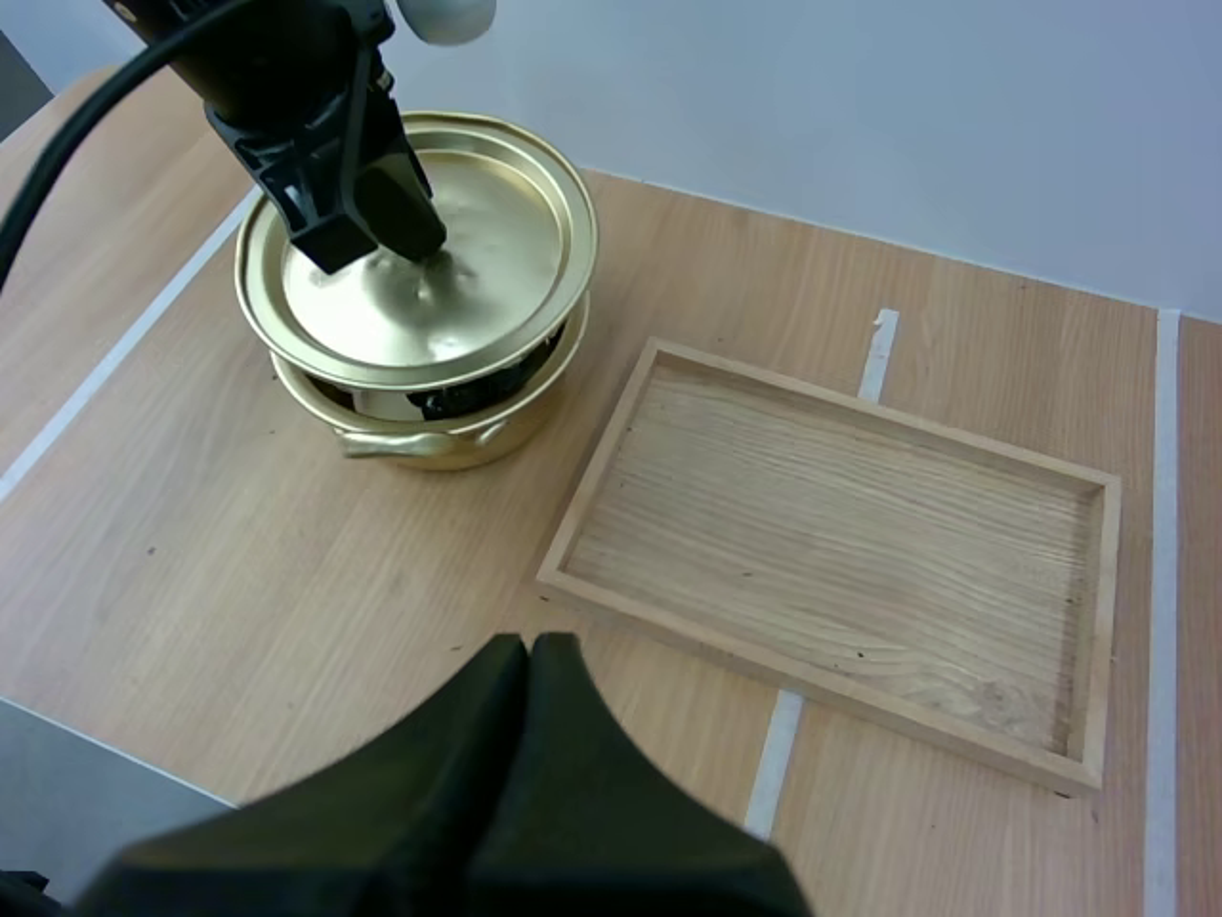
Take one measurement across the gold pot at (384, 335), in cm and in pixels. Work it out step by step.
Physical span ~ 17.2 cm
Edge pixels: (285, 383), (591, 206)
Span in the image = sqrt((591 - 285)**2 + (383 - 206)**2) = 354 px
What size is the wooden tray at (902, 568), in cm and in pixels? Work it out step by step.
Physical span ~ 26.0 cm
Edge pixels: (595, 450), (1110, 643)
Span in the image = sqrt((1110 - 595)**2 + (643 - 450)**2) = 550 px
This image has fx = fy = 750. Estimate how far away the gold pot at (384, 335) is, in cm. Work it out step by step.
Depth = focal length * physical span / span in the image = 750 * 17.2 / 354 = 36.4 cm
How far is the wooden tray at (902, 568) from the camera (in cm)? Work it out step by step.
Depth = focal length * physical span / span in the image = 750 * 26.0 / 550 = 35.5 cm
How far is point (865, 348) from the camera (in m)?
0.452
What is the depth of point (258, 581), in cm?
38.6
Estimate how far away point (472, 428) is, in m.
0.344
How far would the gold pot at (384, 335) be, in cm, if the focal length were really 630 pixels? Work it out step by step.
Depth = focal length * physical span / span in the image = 630 * 17.2 / 354 = 30.6 cm
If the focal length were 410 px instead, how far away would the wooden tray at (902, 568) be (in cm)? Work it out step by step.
Depth = focal length * physical span / span in the image = 410 * 26.0 / 550 = 19.4 cm
